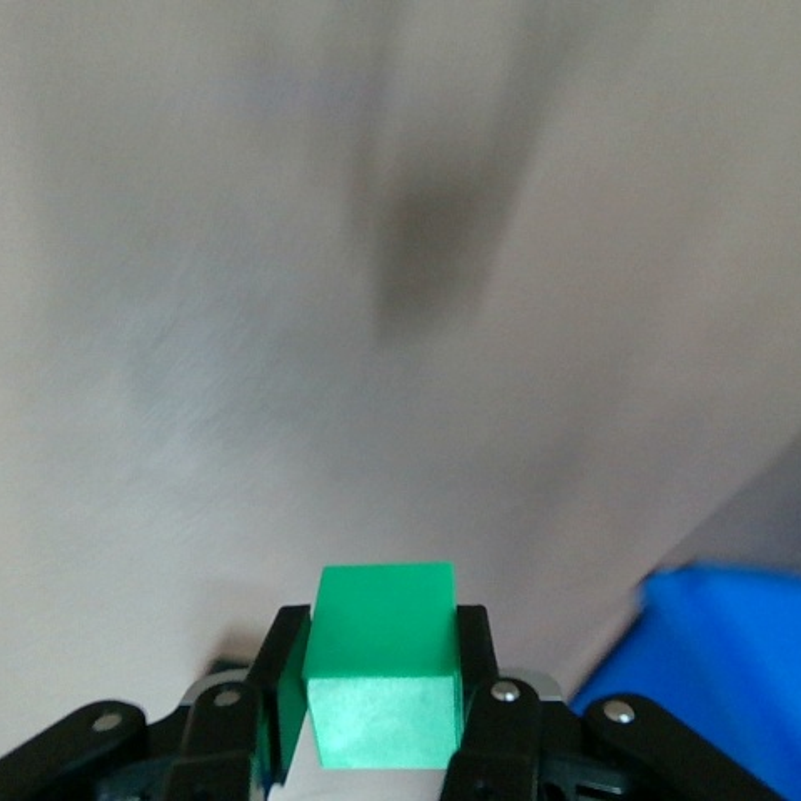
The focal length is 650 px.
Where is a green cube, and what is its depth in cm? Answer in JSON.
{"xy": [382, 663], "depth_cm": 14.7}
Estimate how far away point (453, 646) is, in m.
0.150
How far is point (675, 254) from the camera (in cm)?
24.6
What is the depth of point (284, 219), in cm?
21.6
